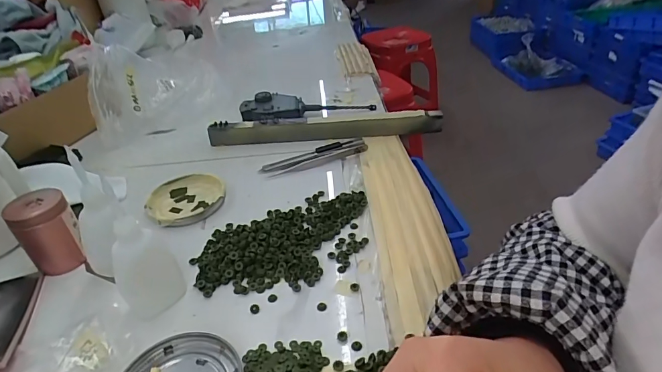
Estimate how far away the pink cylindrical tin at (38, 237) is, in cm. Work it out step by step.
Endpoints: (25, 193), (70, 271)
True size ≈ 7.8 cm
Size in pixels = sqrt((70 - 25)^2 + (271 - 193)^2) = 90 px
Focal length ≈ 410 px
Depth = focal length * true size / size in pixels = 410 * 7.8 / 90 = 35.5 cm
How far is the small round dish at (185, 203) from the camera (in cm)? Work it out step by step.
Endpoints: (146, 212), (225, 188)
True size ≈ 8.8 cm
Size in pixels = sqrt((225 - 146)^2 + (212 - 188)^2) = 83 px
Depth = focal length * true size / size in pixels = 410 * 8.8 / 83 = 43.5 cm
